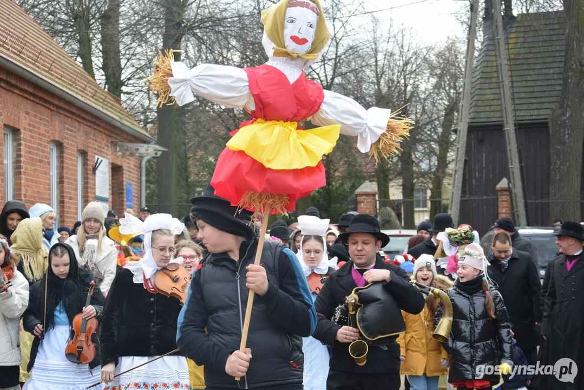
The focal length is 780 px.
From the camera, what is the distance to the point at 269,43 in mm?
4402

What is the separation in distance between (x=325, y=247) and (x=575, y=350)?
2846mm

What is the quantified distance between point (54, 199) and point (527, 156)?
60.8 ft

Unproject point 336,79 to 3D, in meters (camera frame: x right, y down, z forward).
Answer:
(1.71, -4.39, 29.75)

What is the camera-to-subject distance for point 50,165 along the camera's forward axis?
46.0ft

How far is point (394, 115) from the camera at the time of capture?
15.3 ft

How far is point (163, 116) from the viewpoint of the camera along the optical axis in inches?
896

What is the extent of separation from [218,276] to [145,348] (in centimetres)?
184

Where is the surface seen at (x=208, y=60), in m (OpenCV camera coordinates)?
(-2.51, -4.01, 23.33)

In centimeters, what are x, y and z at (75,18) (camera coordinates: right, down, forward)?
(-619, -505, 2230)

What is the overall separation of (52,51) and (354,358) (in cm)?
1375

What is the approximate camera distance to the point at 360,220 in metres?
5.81

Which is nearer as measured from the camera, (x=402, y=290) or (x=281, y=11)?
(x=281, y=11)

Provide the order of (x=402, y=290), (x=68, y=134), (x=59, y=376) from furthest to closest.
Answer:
(x=68, y=134) → (x=59, y=376) → (x=402, y=290)

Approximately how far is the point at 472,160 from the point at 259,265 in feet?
85.4

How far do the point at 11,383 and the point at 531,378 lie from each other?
5370 millimetres

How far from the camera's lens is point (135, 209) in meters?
20.7

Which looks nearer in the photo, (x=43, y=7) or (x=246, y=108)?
(x=246, y=108)

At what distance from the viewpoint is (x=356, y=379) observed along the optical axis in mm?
5516

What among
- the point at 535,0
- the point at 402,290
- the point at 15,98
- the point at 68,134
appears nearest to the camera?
the point at 402,290

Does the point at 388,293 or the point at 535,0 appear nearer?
the point at 388,293

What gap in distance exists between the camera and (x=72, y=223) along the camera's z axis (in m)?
15.4

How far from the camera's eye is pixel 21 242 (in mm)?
7520
